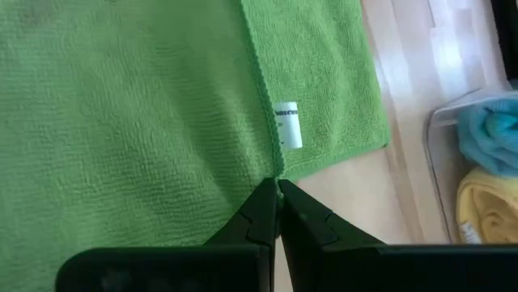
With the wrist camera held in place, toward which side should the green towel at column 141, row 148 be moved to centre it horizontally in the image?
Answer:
right
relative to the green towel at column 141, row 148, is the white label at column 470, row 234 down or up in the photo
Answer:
down
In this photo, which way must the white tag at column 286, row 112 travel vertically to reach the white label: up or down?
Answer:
down
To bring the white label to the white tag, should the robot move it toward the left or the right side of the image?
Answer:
left
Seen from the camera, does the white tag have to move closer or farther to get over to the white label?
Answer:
farther
